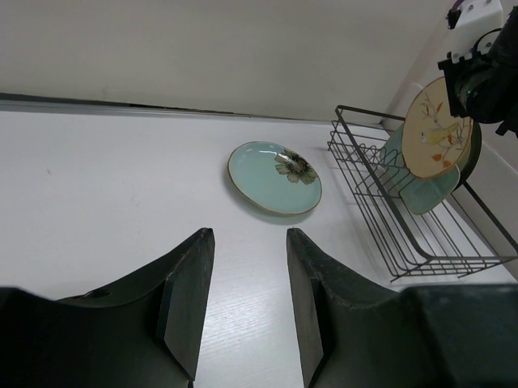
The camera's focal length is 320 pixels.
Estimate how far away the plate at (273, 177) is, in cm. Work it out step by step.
Real size ≈ 19.7 cm
Edge pixels: (230, 156), (318, 200)
Apparent size = √((318 − 230)² + (200 − 156)²) = 98 px
Distance = focal length × real size ÷ apparent size = 320 × 19.7 ÷ 98 = 64.3 cm
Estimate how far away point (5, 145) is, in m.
0.499
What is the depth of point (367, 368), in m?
0.049
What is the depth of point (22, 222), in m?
0.425
